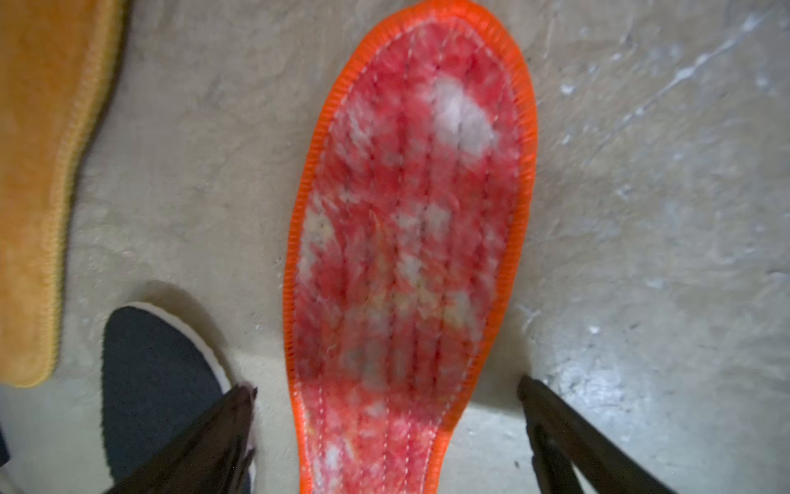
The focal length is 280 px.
Query: Looking down the gripper's axis, how far ahead of the tips is the orange-rimmed red-white insole near (412, 208)?
Result: 1.8 cm.
Query: In the camera on the hand, the orange-rimmed red-white insole near (412, 208) is how much up or down from the gripper center line?
Result: 5.8 cm up.
Query: The orange-rimmed red-white insole near (412, 208), left or right of the fingertips, and how much?
Result: 0.6 cm to the right.
